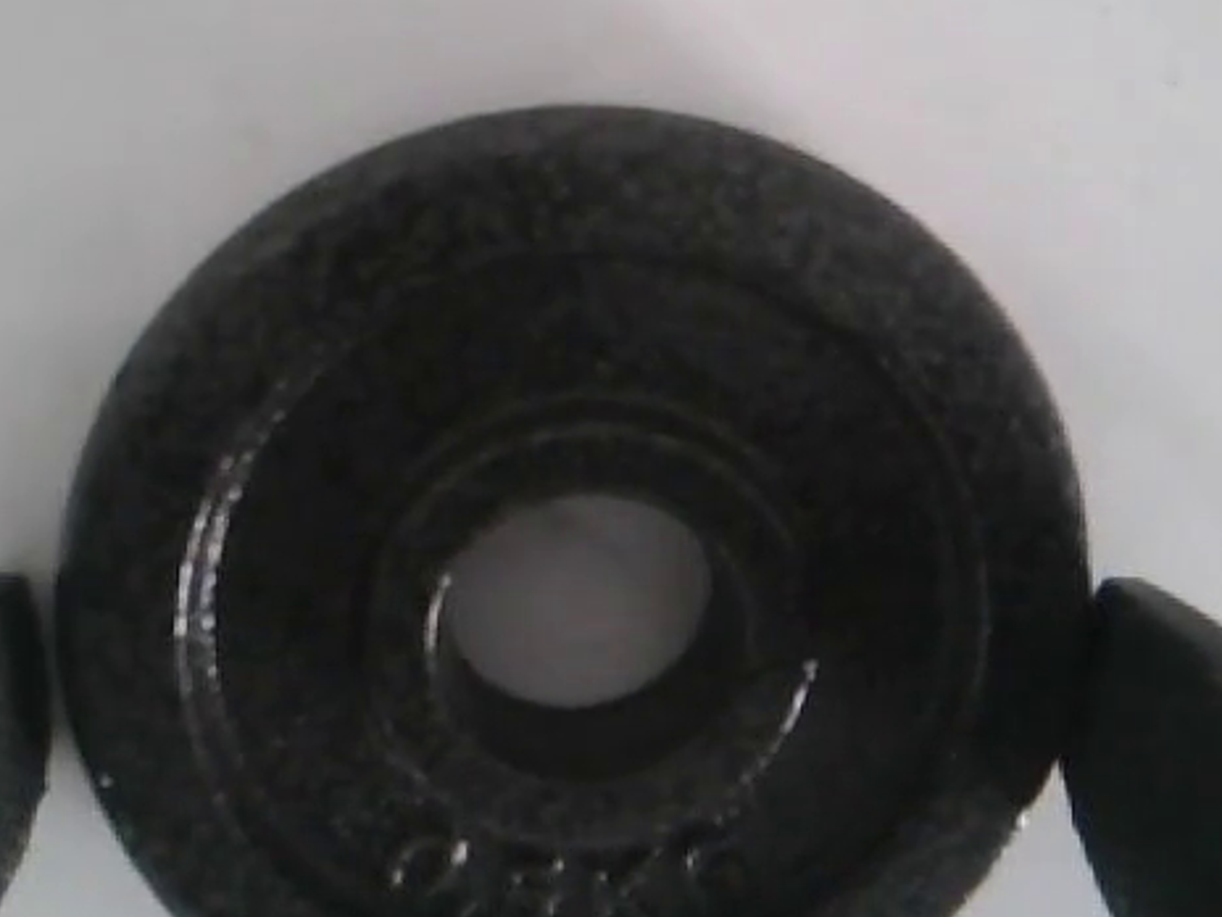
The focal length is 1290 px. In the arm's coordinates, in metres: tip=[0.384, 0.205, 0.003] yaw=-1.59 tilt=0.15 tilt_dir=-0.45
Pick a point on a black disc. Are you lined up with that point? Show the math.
Black disc: at (504, 314)
Where the gripper would land: (555, 652)
Offset right in the image ≈ -0.006 m
Offset up in the image ≈ 0.035 m
Image right, in the arm's axes = (cos(yaw), sin(yaw)) = (cos(-1.59), sin(-1.59)) = (-0.019, -1.000)
Image up, in the arm's axes = (-sin(yaw), cos(yaw)) = (1.000, -0.019)
Move = offset right * image right + offset up * image up = -0.006 * (-0.019, -1.000) + 0.035 * (1.000, -0.019) = (0.035, 0.005) m
Goal = tip + move = (0.384, 0.205) + (0.035, 0.005) = (0.419, 0.210) m
Length of the move = sqrt(0.035^2 + 0.005^2) = 0.035 m
Lined up (within 0.02 m)? 0.035 >= 0.02, so no
